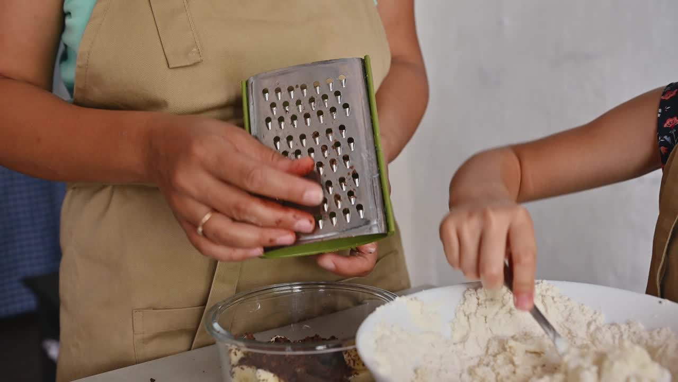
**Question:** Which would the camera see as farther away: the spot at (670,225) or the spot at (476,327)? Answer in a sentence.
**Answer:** Of the pair the spot at (670,225) and the spot at (476,327), the one farther out is the spot at (670,225).

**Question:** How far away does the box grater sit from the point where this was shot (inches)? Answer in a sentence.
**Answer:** The distance between the lens and the box grater is 36.9 inches.

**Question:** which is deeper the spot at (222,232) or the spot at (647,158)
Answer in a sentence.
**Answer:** Comparing the spot at (647,158) and the spot at (222,232), the more distant object is the spot at (647,158).

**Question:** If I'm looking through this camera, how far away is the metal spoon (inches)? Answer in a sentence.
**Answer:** From where the picture was taken, the metal spoon is about 34.5 inches away.

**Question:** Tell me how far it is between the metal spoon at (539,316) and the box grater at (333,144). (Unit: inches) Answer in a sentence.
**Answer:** Taking depth into account, the metal spoon at (539,316) and the box grater at (333,144) are 10.3 inches apart.

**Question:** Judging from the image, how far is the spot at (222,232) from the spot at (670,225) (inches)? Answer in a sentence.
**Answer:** The distance separating the spot at (222,232) and the spot at (670,225) is roughly 20.8 inches.

